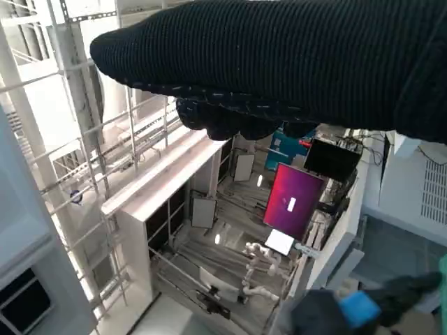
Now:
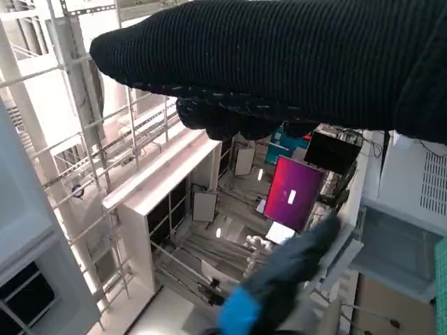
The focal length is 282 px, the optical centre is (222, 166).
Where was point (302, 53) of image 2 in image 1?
on the gripper
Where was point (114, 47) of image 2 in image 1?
on the gripper
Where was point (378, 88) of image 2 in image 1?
on the gripper
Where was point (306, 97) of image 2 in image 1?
on the gripper
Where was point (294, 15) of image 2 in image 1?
on the gripper
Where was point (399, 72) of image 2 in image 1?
on the gripper
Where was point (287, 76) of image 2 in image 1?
on the gripper
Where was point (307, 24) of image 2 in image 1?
on the gripper
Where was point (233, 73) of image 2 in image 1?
on the gripper
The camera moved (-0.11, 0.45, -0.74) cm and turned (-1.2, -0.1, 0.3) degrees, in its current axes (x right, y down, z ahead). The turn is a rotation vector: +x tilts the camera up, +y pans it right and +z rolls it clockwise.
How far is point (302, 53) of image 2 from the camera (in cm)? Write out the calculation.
Same point in image 1: it moves with the camera, so can't triangulate
Depth by eye: about 6.0 cm
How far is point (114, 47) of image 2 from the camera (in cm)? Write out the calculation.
Same point in image 1: it moves with the camera, so can't triangulate
Depth by eye: about 7.9 cm
